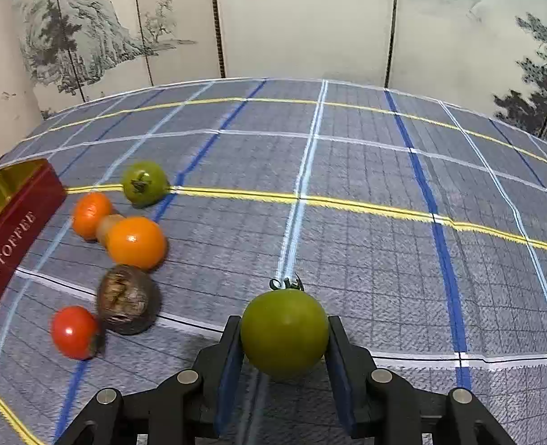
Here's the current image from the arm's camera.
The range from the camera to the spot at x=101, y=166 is 27.6 cm.
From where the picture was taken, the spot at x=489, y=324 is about 12.0 cm away.
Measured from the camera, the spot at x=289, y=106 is 34.5 cm away.
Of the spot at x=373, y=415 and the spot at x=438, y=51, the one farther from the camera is the spot at x=438, y=51.
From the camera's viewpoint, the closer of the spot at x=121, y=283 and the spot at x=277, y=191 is the spot at x=121, y=283.
